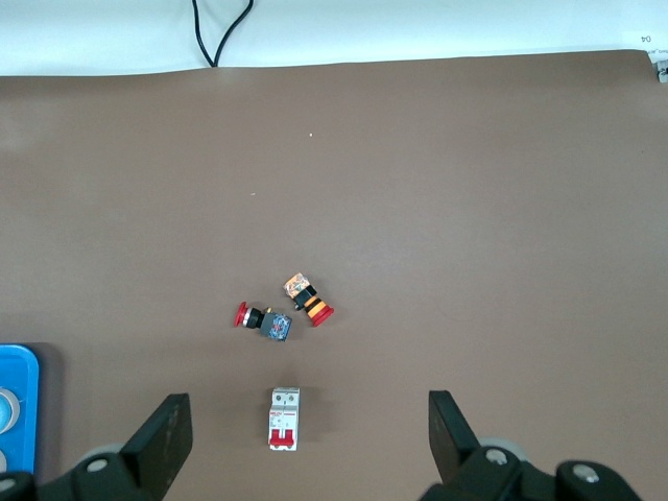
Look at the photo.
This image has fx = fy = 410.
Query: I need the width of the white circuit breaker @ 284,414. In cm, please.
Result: About 3.7 centimeters.
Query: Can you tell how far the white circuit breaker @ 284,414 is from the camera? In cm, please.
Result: About 52.9 centimeters.
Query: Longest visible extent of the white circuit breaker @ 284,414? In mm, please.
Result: About 79 millimeters.
